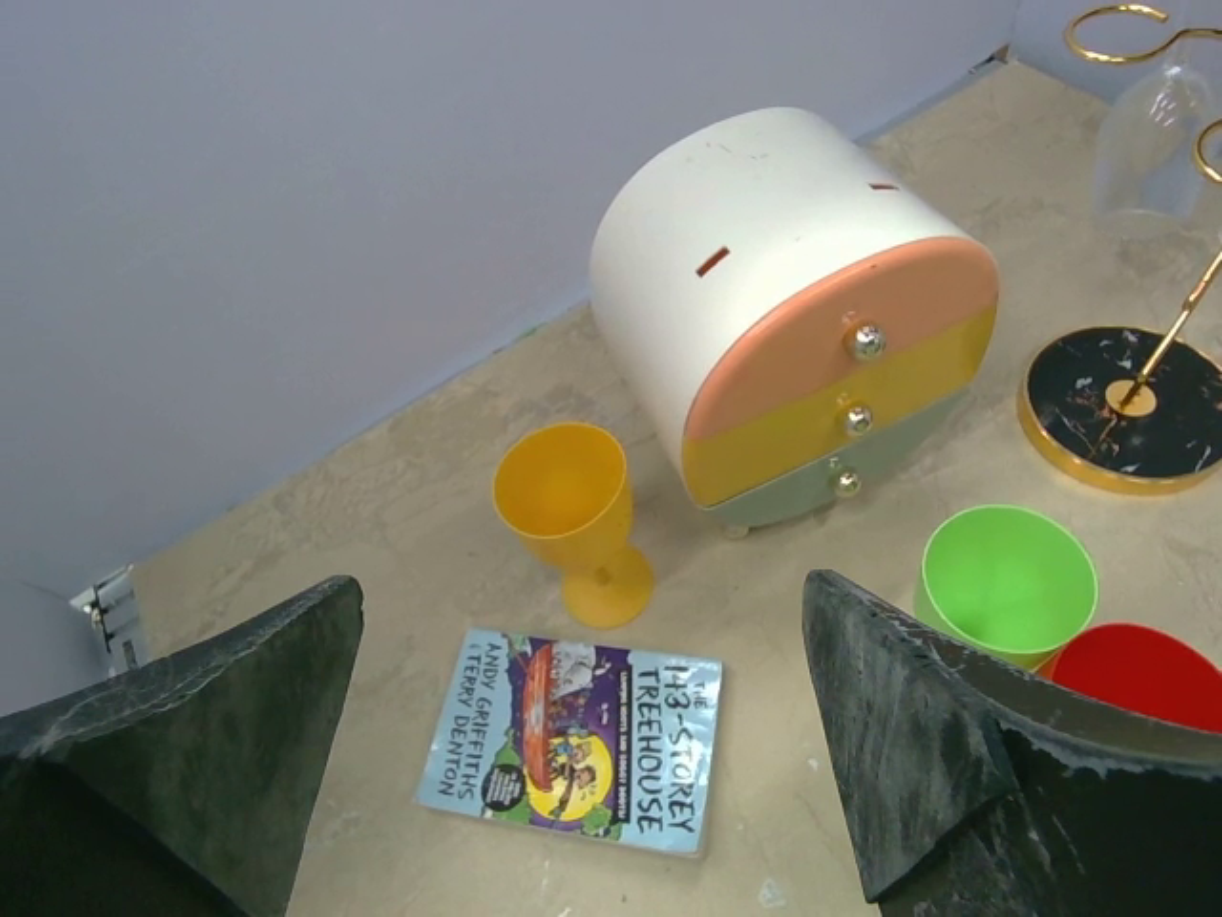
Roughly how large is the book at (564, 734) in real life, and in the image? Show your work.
True size ≈ 19.6 cm
Endpoints: (441, 714), (710, 759)
Size in pixels = sqrt((710 - 441)^2 + (759 - 714)^2) = 273 px
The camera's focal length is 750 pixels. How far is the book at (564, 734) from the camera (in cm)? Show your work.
Depth = focal length * true size / size in pixels = 750 * 19.6 / 273 = 53.8 cm
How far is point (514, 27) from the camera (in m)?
0.571
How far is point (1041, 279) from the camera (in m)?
0.688
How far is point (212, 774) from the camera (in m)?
0.092
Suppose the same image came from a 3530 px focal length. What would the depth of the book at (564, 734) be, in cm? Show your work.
Depth = focal length * true size / size in pixels = 3530 * 19.6 / 273 = 253.4 cm
